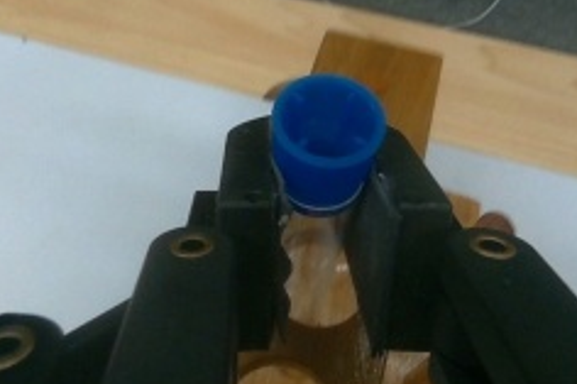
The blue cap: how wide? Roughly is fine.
17 millimetres.
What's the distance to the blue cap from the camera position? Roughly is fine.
90 millimetres.
